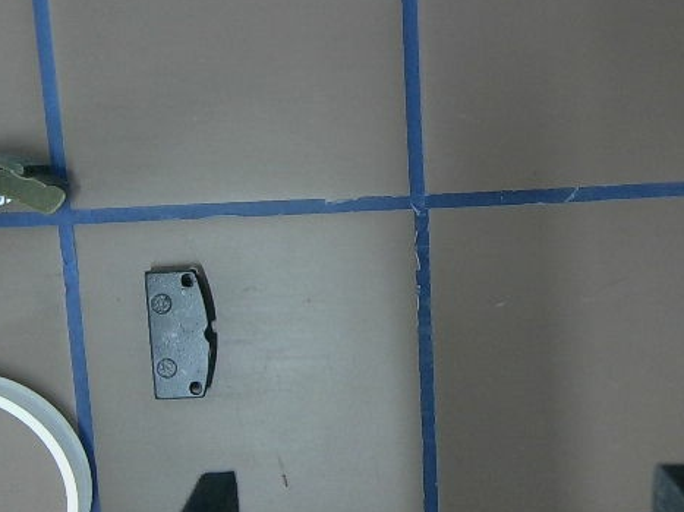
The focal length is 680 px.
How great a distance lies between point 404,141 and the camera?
45.0 centimetres

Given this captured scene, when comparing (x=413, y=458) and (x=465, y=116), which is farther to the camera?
(x=413, y=458)

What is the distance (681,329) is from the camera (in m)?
0.458

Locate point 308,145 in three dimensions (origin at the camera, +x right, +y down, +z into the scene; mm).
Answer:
(-22, -74, 455)

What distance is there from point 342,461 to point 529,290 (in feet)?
0.589

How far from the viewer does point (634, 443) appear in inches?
18.59

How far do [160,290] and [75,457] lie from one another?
133 mm

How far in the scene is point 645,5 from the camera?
42.7 centimetres

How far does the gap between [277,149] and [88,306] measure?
170mm

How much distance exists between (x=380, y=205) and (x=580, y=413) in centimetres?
20.4

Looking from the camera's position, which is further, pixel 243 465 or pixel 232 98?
pixel 243 465

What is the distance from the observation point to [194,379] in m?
0.473

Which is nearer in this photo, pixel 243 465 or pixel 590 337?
pixel 590 337

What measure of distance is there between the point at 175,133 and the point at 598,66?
0.284 metres

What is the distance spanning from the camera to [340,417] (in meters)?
0.483

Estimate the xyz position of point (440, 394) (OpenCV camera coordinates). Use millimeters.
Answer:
(69, 97, 476)

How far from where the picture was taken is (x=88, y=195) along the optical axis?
1.540 ft

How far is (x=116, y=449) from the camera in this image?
496 mm

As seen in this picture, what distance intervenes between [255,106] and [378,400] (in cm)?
21.9

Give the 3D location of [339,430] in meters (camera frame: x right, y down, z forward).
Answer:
(-0.002, 0.124, 0.484)

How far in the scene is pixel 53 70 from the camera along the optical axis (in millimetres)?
458
